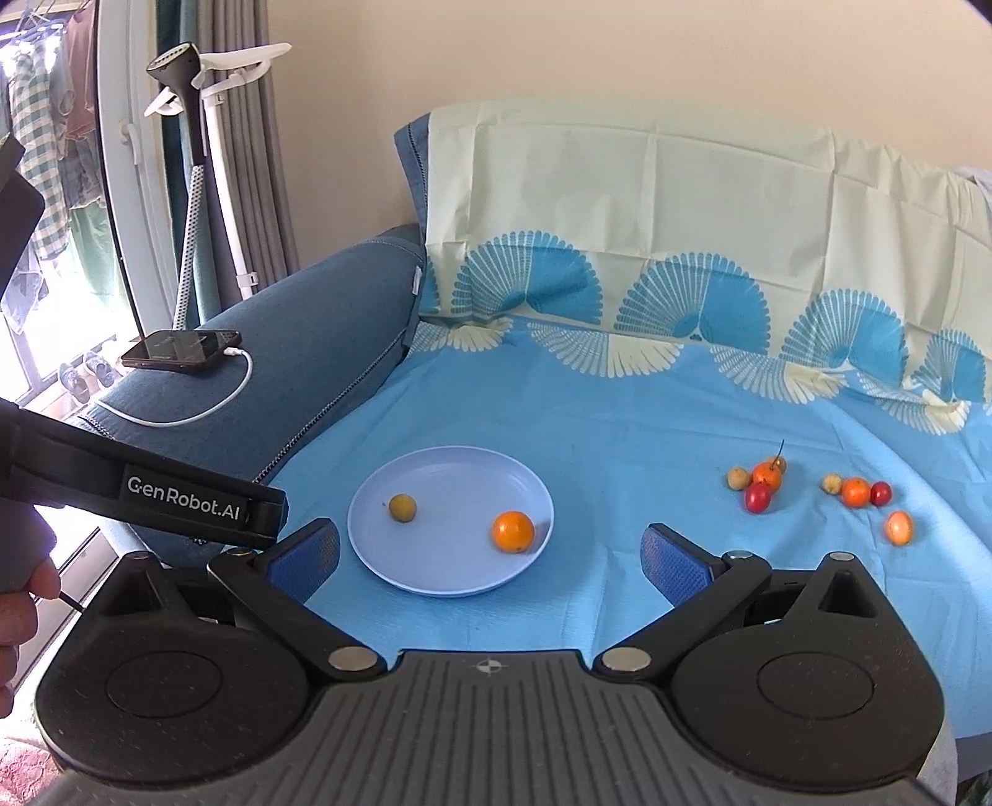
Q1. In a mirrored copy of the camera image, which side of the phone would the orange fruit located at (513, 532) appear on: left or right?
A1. left

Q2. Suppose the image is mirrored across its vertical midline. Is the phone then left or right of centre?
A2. right

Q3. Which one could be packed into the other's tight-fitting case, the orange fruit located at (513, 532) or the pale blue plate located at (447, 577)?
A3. the orange fruit

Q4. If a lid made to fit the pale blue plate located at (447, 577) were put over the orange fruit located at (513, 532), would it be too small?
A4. no

